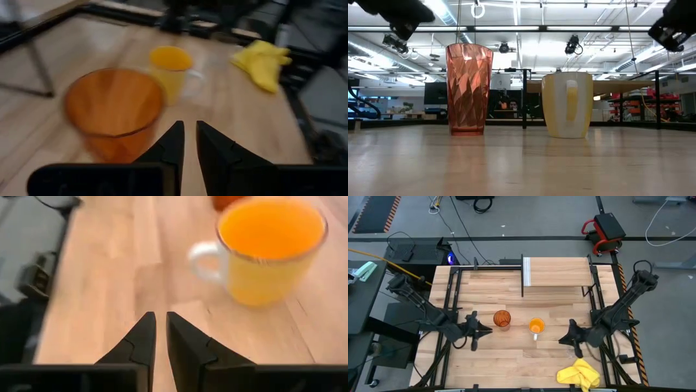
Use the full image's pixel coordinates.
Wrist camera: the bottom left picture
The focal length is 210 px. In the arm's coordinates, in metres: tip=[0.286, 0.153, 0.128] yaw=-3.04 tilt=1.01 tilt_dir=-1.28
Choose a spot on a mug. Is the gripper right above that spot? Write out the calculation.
Mug: at (269, 247)
Spot straight below the gripper: (190, 378)
Gap right in the picture: about 0.100 m
Gap up in the picture: about 0.109 m
Picture right, in the arm's axes = (cos(yaw), sin(yaw)) = (cos(-3.04), sin(-3.04)) = (-0.995, -0.101)
Picture up, in the arm's axes = (-sin(yaw), cos(yaw)) = (0.101, -0.995)
Move = gap right * picture right + gap up * picture up = 0.100 * (-0.995, -0.101) + 0.109 * (0.101, -0.995) = (-0.088, -0.119) m
Goal = tip + move = (0.286, 0.153) + (-0.088, -0.119) = (0.198, 0.034) m
Distance to move = sqrt((-0.088)^2 + (-0.119)^2) = 0.148 m
Lined up (within 0.02 m)? 0.148 >= 0.02, so no
